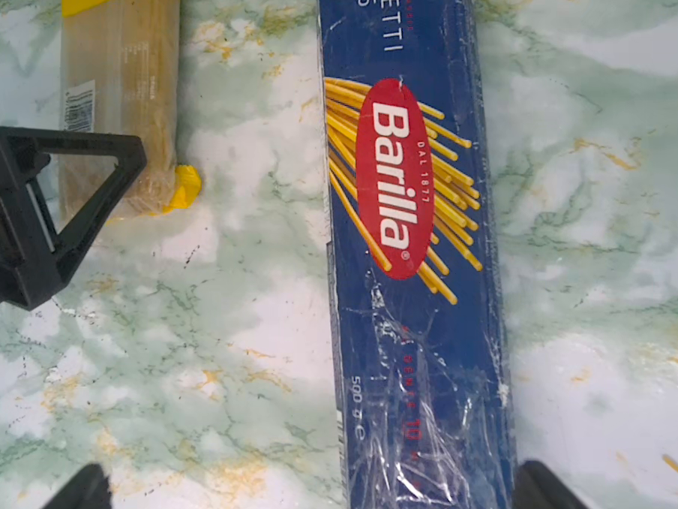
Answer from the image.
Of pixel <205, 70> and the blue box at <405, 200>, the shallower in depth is the blue box at <405, 200>.
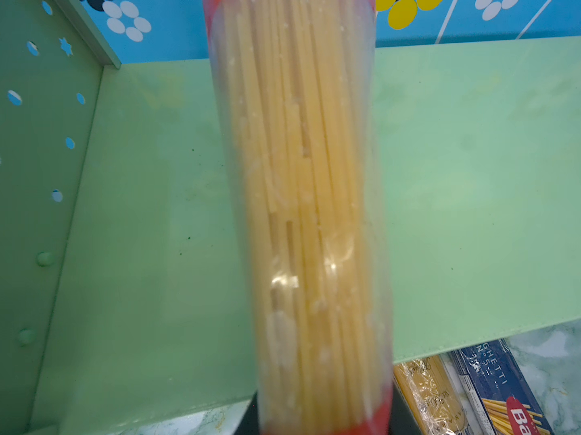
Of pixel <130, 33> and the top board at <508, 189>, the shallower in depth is the top board at <508, 189>.
